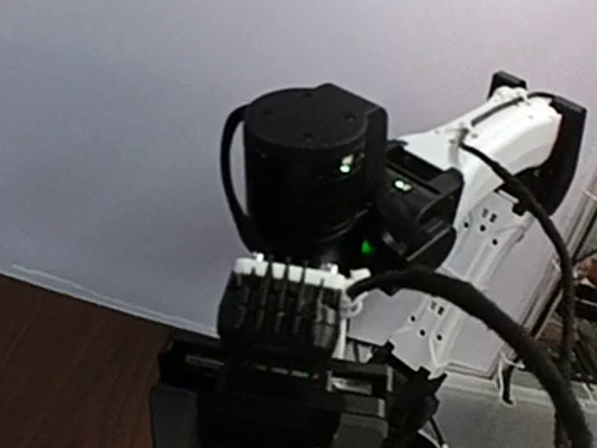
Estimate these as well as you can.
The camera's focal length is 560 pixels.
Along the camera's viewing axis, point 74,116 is 0.685m out.
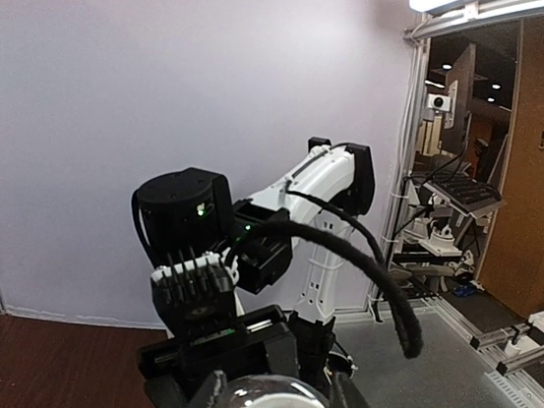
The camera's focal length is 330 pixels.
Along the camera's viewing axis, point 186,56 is 0.608m out.
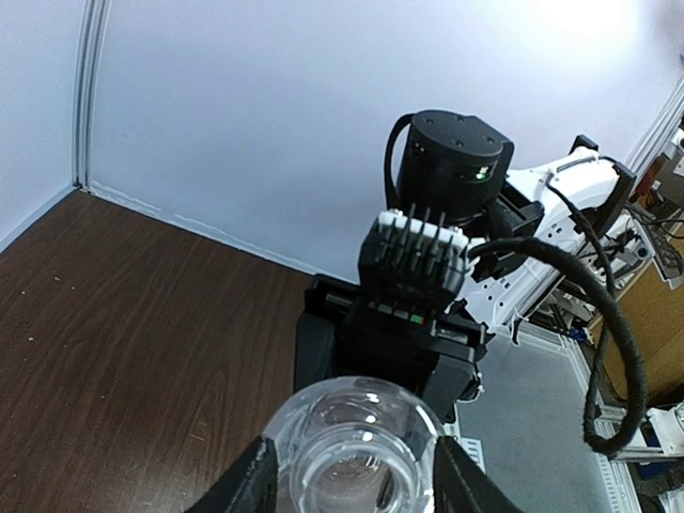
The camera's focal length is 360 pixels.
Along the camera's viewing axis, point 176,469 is 0.319m out.
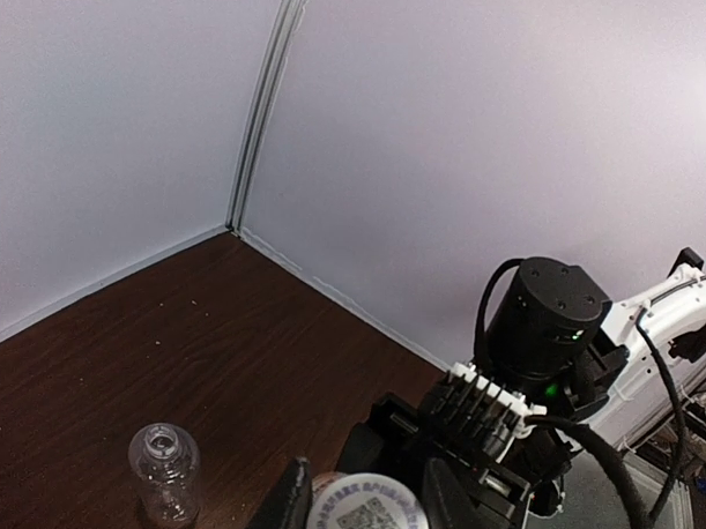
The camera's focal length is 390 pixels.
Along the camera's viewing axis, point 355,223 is 0.757m out.
